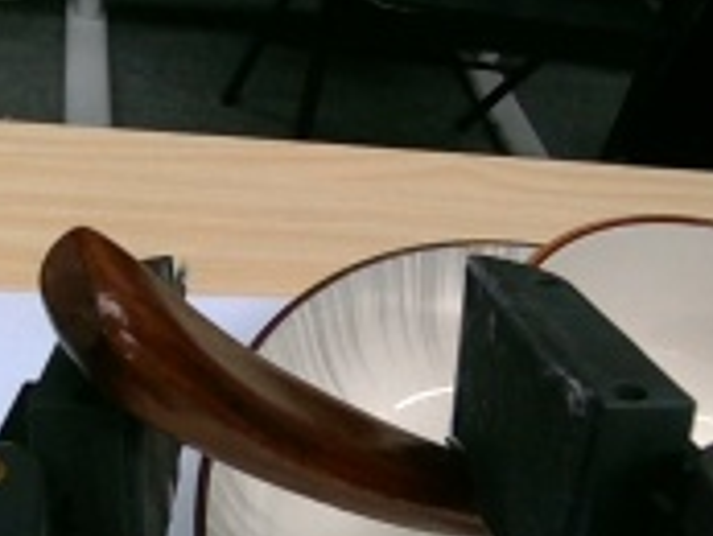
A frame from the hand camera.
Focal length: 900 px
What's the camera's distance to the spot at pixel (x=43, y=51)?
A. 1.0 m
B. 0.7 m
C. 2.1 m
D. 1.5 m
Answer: D
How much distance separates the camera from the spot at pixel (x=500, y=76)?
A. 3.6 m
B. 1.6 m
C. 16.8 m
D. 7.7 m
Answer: B
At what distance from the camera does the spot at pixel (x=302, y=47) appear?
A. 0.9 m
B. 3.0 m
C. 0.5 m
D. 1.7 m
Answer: D
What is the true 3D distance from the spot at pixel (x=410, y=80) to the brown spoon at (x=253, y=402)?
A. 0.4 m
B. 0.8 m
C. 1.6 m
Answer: C
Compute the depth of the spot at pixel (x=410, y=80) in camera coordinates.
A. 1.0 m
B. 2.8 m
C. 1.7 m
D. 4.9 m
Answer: C
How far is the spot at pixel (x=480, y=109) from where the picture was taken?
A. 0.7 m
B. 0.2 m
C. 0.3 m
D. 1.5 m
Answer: D
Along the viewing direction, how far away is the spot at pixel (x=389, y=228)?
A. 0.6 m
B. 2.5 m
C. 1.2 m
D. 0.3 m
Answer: D
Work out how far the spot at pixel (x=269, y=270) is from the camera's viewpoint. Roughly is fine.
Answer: 0.3 m
